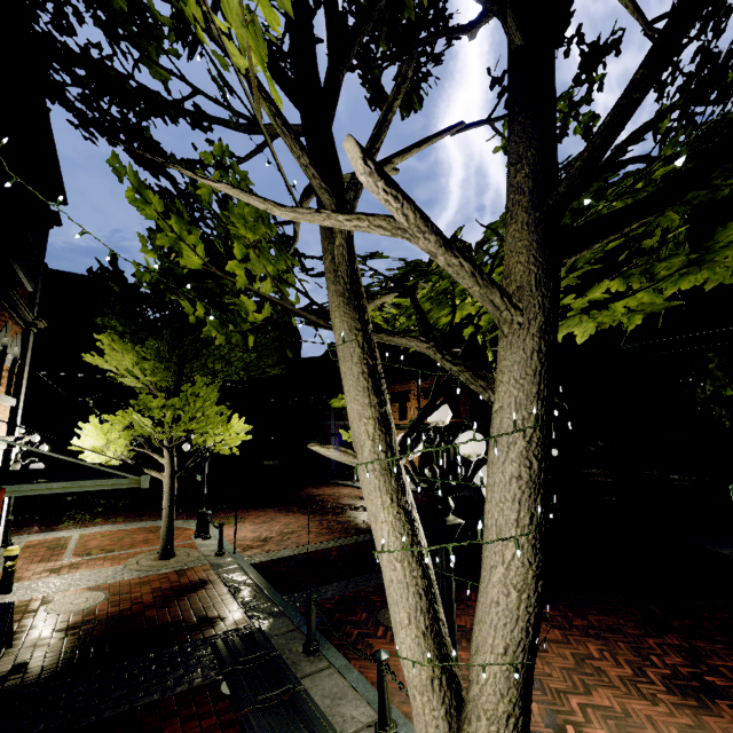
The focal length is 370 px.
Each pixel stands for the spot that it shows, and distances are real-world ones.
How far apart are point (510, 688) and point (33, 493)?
492 cm

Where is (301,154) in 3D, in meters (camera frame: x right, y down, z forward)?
(-0.43, -1.41, 2.43)

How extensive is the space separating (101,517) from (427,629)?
1887 centimetres

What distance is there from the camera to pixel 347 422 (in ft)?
97.3

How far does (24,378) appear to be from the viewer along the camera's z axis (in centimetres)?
873

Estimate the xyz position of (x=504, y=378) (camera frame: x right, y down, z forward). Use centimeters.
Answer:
(80, 7, 212)

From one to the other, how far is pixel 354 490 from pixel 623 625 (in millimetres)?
17069

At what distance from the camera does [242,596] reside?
7809 mm

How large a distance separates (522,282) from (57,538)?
16433 millimetres

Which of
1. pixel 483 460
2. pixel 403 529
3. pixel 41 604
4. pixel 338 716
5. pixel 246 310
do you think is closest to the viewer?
pixel 403 529

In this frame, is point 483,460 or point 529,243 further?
point 483,460

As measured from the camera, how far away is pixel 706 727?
4.45 metres

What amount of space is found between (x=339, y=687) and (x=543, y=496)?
4.90 m

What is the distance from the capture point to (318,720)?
145 inches

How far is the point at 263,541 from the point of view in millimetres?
12188

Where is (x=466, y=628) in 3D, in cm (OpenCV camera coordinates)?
(184, 481, 674)

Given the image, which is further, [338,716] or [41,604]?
[41,604]

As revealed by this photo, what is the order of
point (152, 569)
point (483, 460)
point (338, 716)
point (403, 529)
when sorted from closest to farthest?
1. point (403, 529)
2. point (483, 460)
3. point (338, 716)
4. point (152, 569)

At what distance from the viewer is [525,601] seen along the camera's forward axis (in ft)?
6.40

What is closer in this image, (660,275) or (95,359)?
(660,275)

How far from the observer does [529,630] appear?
1.95m

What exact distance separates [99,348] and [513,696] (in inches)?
1061

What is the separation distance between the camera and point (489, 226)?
4.61 meters
